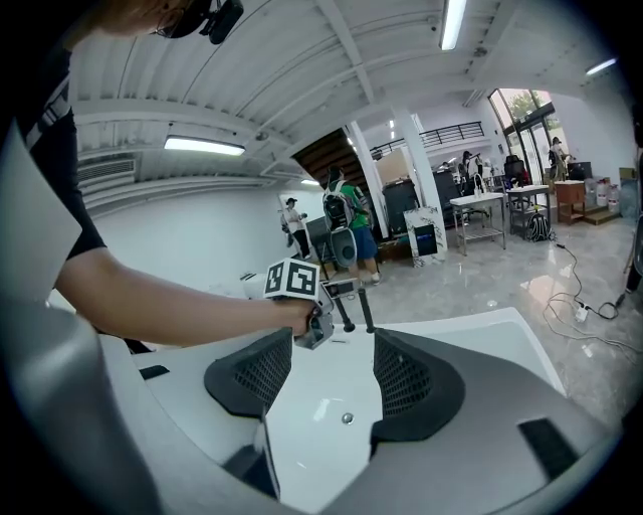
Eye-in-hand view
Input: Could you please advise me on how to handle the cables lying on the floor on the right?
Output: Please move them gently without tugging, and keep them out of the way so that nobody trips.
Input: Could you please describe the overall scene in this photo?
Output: The photo shows a bright indoor space with white walls, a white ceiling and a shiny grey floor, seen through a wide-angle lens. In the foreground, a person's arm reaches in to hold a device with a black-and-white marker cube, above a white basin-like surface. Several people, some tables and various pieces of equipment can be seen in the background.
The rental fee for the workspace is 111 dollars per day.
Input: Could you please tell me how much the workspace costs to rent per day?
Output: The workspace costs 111 dollars per day to rent.
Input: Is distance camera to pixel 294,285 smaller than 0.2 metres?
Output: no
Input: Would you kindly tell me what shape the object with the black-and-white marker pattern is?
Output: It is shaped like a cube.
